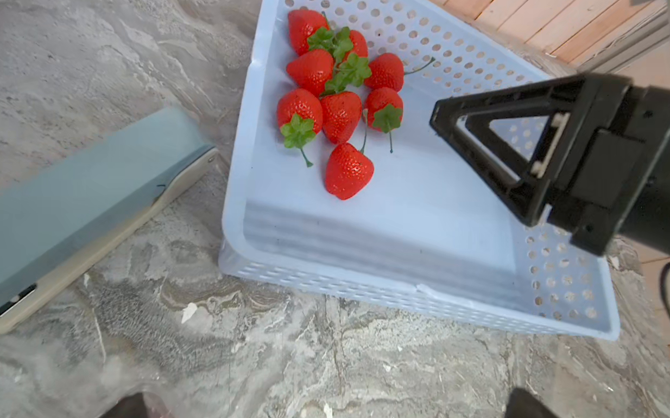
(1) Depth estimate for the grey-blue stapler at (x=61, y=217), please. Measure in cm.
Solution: Depth: 16.5 centimeters.
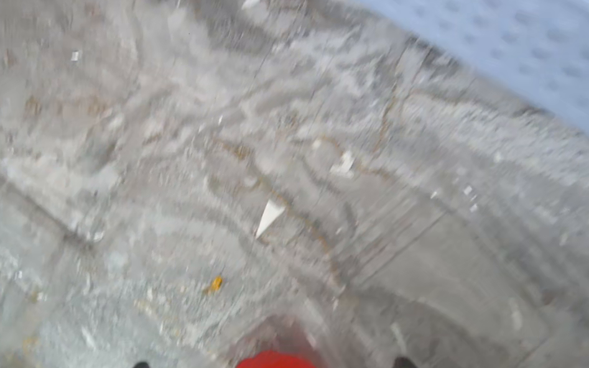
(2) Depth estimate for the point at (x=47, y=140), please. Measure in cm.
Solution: Depth: 25.6 centimeters.
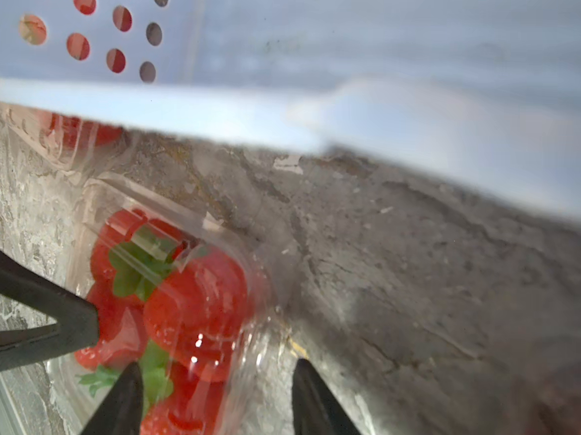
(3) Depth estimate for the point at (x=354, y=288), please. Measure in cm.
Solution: Depth: 11.9 centimeters.
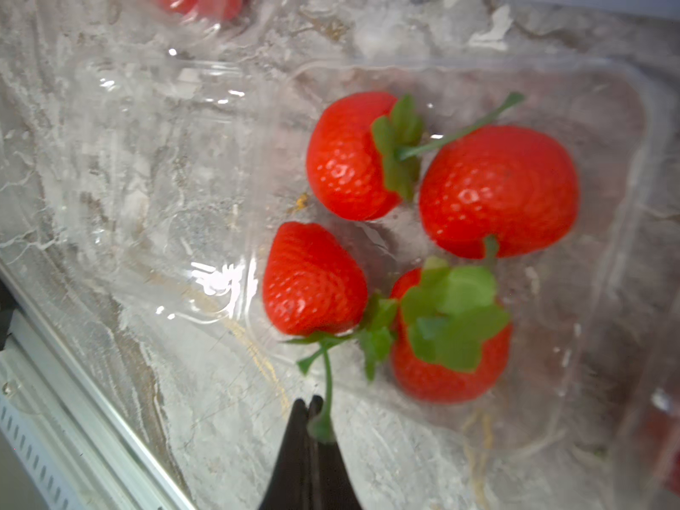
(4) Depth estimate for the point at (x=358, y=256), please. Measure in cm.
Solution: Depth: 12.6 centimeters.
